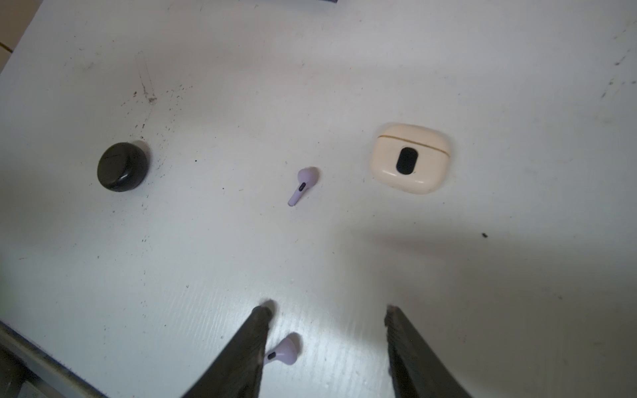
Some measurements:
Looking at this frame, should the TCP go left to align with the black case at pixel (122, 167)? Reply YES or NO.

YES

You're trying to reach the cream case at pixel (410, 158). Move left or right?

right

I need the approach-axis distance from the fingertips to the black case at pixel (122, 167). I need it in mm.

146

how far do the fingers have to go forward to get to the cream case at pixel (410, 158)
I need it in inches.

3.5

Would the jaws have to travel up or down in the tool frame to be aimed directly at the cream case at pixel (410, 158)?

up

